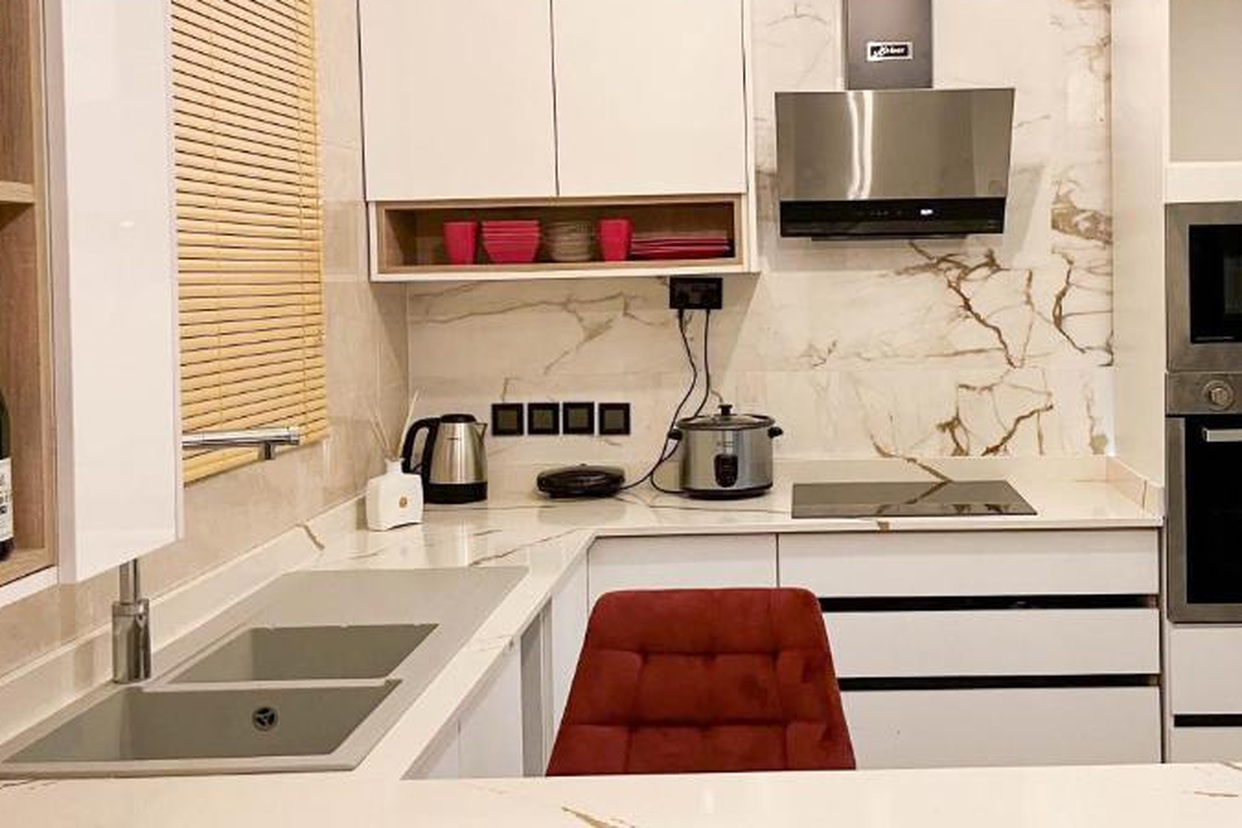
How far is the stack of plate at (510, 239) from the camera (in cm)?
316.0
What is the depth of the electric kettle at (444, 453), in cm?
324.2
